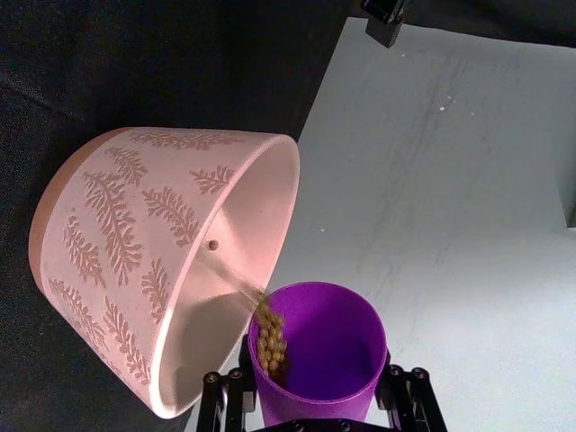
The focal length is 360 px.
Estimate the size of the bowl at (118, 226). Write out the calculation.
True size ≈ 9.8 cm
Opposite edges: (100, 359), (204, 129)
Size in pixels = √((204 − 100)² + (359 − 129)²) = 252 px
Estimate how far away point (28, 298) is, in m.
0.154
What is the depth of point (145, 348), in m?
0.111
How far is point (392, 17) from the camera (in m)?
0.188
